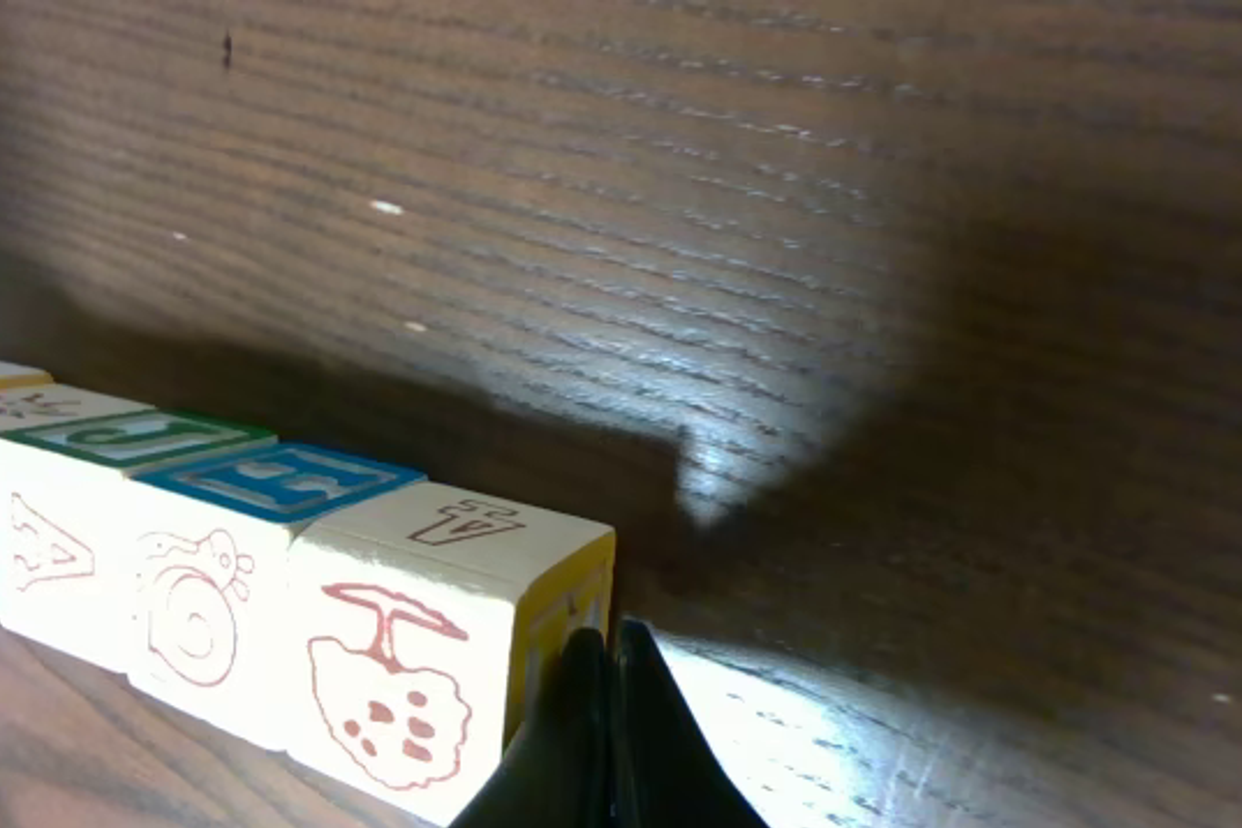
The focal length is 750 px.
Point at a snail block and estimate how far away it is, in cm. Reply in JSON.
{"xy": [216, 512], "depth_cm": 9.1}
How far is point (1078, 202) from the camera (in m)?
0.075
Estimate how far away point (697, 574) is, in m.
0.099
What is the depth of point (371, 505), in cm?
9.8
